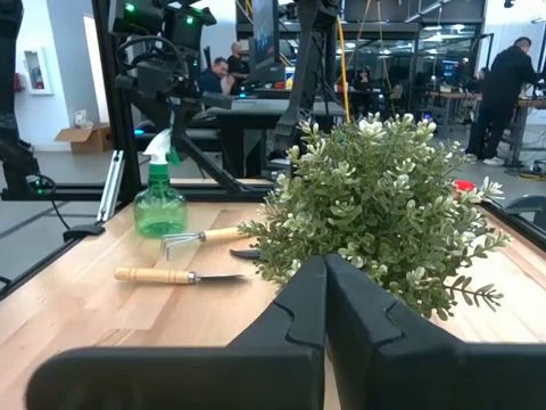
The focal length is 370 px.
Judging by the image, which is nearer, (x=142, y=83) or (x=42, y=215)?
(x=142, y=83)

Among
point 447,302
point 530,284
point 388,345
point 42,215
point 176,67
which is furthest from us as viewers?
point 42,215

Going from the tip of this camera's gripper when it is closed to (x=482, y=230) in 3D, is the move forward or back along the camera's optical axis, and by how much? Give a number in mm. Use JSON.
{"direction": "forward", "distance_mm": 136}

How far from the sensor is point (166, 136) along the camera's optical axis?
60.9cm

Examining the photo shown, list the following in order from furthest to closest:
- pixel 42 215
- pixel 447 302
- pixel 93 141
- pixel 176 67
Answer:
pixel 93 141
pixel 42 215
pixel 176 67
pixel 447 302

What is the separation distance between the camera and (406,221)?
23.0 centimetres

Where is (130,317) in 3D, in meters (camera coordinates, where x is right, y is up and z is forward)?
(-0.156, -0.123, 0.409)

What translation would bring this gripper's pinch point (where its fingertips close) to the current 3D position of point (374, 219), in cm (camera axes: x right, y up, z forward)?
(5.1, 1.0, 13.0)

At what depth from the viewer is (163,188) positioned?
59.6 centimetres

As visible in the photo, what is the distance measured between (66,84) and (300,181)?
20.671ft

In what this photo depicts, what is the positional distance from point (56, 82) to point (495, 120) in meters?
5.95

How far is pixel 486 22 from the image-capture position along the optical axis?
4.74 meters

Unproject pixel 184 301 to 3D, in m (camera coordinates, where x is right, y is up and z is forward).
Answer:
(-0.102, -0.112, 0.435)

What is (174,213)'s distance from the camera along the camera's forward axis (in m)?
0.59

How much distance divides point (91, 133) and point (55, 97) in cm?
71.8

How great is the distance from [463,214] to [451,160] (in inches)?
1.54

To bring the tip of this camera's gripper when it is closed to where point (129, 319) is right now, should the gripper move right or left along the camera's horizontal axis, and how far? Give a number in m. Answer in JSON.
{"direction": "left", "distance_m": 0.171}

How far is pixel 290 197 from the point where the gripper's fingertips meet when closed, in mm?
160

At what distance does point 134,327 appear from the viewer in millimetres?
391

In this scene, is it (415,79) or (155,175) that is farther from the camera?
(415,79)

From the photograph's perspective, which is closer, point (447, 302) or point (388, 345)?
point (388, 345)

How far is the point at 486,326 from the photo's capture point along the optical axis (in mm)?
376

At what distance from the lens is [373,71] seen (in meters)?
5.23

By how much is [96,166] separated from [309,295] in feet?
16.84

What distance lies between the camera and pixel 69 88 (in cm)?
557.3

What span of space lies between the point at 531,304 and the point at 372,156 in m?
0.32

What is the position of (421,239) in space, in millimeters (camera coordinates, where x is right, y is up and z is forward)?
(96, -22, 232)
